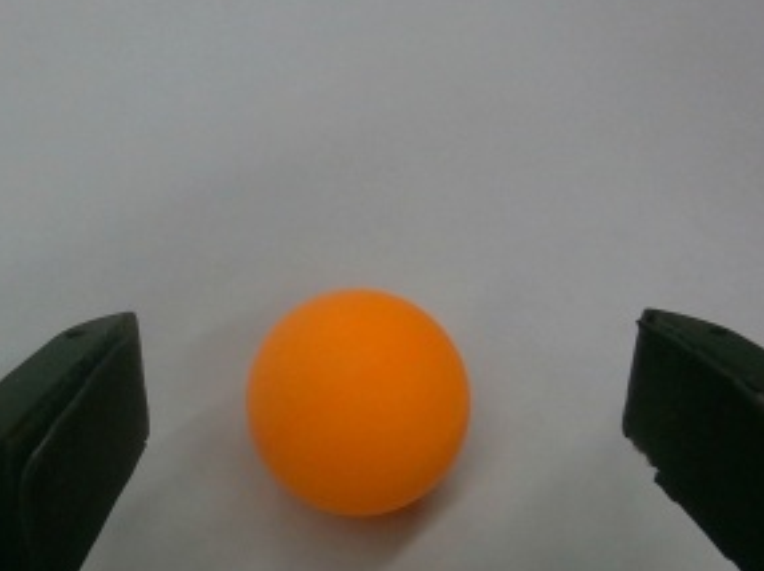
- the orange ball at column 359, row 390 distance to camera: 91 mm
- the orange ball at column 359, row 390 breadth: 38 mm
